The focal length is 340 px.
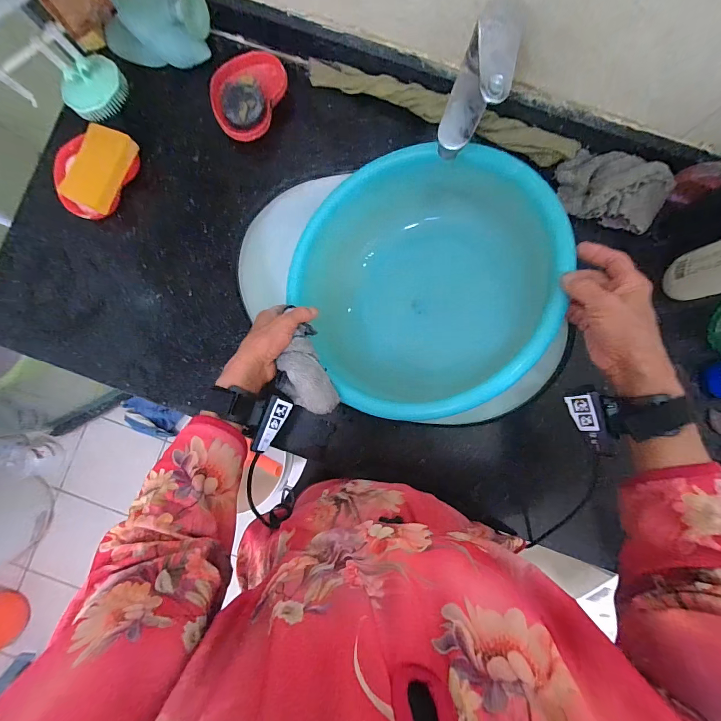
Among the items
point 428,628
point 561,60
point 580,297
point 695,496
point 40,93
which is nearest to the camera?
point 428,628

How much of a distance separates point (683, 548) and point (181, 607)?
1.277 ft

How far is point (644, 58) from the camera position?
35.9cm

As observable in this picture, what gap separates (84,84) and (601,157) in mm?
709

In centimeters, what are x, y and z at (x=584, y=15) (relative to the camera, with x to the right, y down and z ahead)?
(23.1, -35.6, 34.7)

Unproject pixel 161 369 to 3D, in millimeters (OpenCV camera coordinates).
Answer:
(-287, 13, 485)

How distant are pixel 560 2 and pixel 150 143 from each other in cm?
53.9

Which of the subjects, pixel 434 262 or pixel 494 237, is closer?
pixel 494 237

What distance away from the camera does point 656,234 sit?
0.480 m

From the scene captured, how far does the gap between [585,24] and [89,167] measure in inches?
24.52

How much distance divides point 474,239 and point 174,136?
468mm

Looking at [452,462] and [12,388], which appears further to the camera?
[12,388]

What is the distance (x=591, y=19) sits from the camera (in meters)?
0.347

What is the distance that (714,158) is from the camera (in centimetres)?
41.8

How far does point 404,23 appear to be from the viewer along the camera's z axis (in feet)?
1.412

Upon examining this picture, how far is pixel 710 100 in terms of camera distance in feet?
1.250

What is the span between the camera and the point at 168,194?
0.493 meters

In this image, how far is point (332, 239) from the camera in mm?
514

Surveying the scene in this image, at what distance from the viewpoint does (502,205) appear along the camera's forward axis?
0.454 meters

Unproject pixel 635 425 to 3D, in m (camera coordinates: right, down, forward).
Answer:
(0.256, 0.061, 0.313)

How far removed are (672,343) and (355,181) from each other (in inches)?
20.10

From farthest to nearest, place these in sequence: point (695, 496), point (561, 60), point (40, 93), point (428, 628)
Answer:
point (40, 93)
point (561, 60)
point (695, 496)
point (428, 628)
